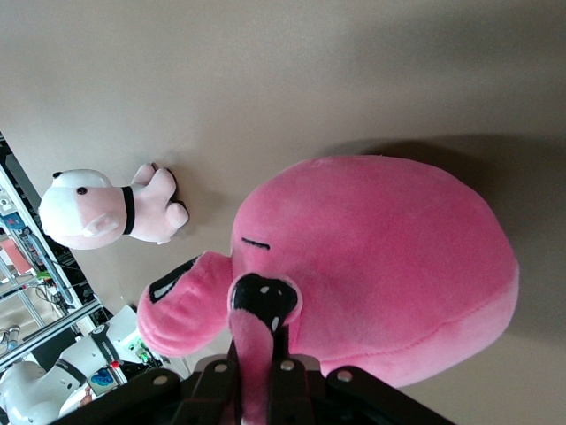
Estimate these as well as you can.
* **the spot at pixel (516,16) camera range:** 17.5 cm.
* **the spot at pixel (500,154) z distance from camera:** 20.8 cm.
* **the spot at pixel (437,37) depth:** 20.3 cm.
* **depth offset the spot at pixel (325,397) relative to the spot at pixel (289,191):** -9.4 cm.
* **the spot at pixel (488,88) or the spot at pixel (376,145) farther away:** The spot at pixel (376,145).
